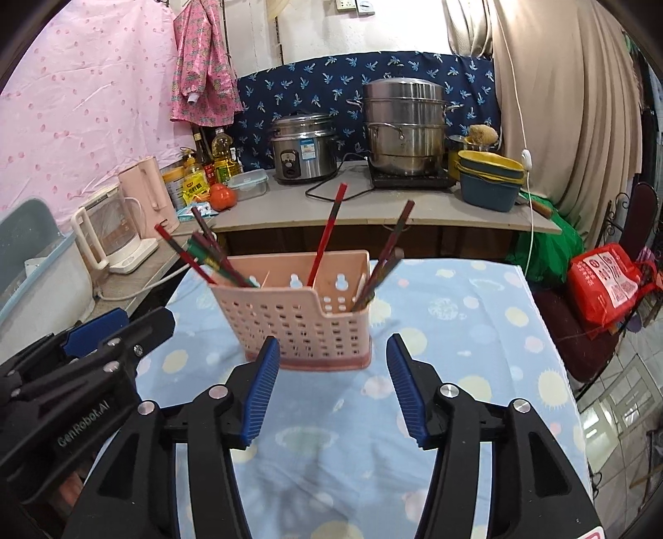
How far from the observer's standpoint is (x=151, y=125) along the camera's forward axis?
2.410 feet

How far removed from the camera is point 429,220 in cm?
61.1

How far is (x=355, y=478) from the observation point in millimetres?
212

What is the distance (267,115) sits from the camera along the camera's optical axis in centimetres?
99.4

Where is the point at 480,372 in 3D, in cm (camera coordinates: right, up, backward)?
(20.0, -12.6, -29.1)

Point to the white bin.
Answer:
[29,265]

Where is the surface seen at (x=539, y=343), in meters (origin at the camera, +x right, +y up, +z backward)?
(0.328, -0.103, -0.302)

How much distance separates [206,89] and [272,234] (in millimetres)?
785

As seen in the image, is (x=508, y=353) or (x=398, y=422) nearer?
(x=398, y=422)

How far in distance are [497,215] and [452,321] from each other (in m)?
0.45

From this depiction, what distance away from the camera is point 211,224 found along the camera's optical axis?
2.247ft

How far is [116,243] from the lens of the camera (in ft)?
1.58

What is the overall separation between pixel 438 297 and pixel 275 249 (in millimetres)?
598

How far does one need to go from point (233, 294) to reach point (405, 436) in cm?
25.3

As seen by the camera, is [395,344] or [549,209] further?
[549,209]

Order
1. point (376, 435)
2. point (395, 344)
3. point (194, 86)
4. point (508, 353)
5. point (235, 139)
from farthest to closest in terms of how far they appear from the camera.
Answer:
point (235, 139) → point (194, 86) → point (508, 353) → point (376, 435) → point (395, 344)

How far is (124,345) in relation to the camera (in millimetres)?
85

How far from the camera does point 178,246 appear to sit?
0.751 feet
